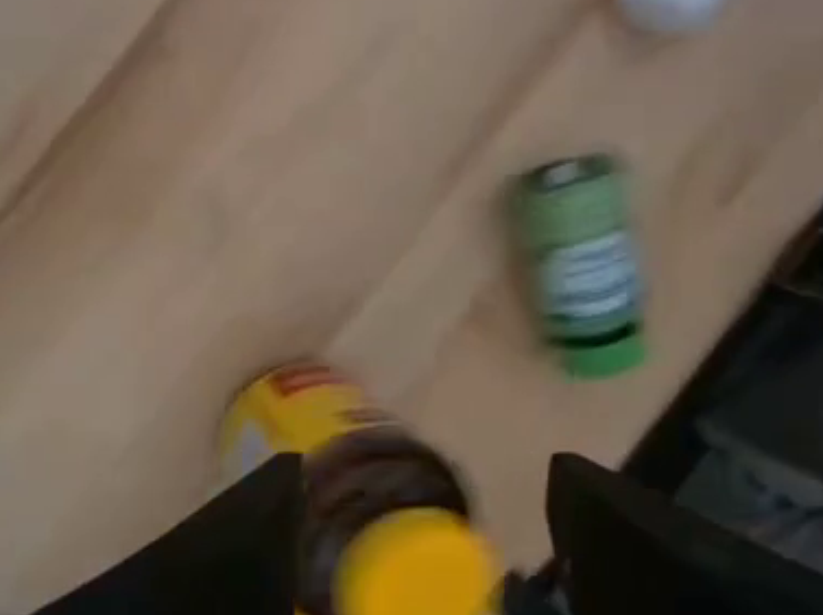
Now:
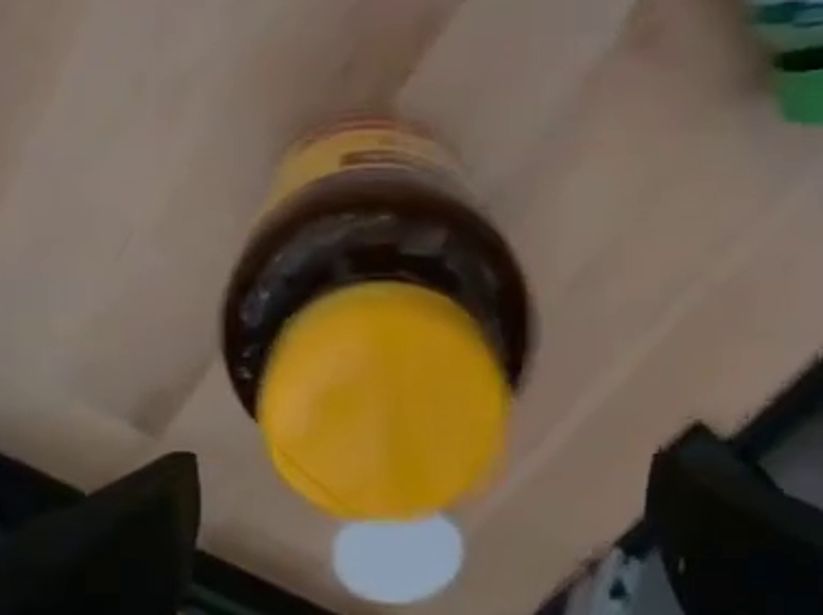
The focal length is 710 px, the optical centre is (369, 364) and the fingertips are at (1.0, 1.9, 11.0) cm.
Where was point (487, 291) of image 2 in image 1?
[442, 493]
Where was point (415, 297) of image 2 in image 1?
[431, 517]
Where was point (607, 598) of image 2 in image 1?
out of view
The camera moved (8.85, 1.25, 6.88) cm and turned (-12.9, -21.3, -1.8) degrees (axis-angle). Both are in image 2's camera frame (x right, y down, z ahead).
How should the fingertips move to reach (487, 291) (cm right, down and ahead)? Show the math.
Same point in image 1: (442, 493)
Lens distortion: small
Corrected for the turn = (442, 493) rotated by (12.9, 21.3, 1.8) degrees = (729, 342)
Parallax in x = 729 − 487 = 242 px
Pixels from centre = 729 − 369 = 360 px
Depth = (focal length × move right − pixels from centre × move ahead) / parallax = (710 × 8.85 − 360 × 6.88) / 242 = (6283.5 − 2476.8) / 242 = 3806.7 / 242 = 15.7 cm
Right of the camera = (x − centre x) × depth / focal length = (487 − 369) × 15.7 / 710 = 2.6 cm
Down from the camera = (y − centre y) × depth / focal length = (291 − 364) × 15.7 / 710 = -1.6 cm
From the fingertips = (right, down, depth) − fingertips = (2.6, -1.6, 15.7) − (1.0, 1.9, 11.0) = (1.6, -3.5, 4.7) cm
If I closed now, would that point be between the fingertips? no
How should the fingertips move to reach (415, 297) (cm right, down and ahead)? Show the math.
Same point in image 1: (431, 517)
Lens distortion: small
Corrected for the turn = (431, 517) rotated by (12.9, 21.3, 1.8) degrees = (713, 367)
Parallax in x = 713 − 415 = 298 px
Pixels from centre = 713 − 369 = 344 px
Depth = (focal length × move right − pixels from centre × move ahead) / parallax = (710 × 8.85 − 344 × 6.88) / 298 = (6283.5 − 2366.72) / 298 = 3916.78 / 298 = 13.1 cm
Right of the camera = (x − centre x) × depth / focal length = (415 − 369) × 13.1 / 710 = 0.8 cm
Down from the camera = (y − centre y) × depth / focal length = (297 − 364) × 13.1 / 710 = -1.2 cm
From the fingertips = (right, down, depth) − fingertips = (0.8, -1.2, 13.1) − (1.0, 1.9, 11.0) = (-0.2, -3.1, 2.1) cm
If I closed now, would that point be between the fingertips? no
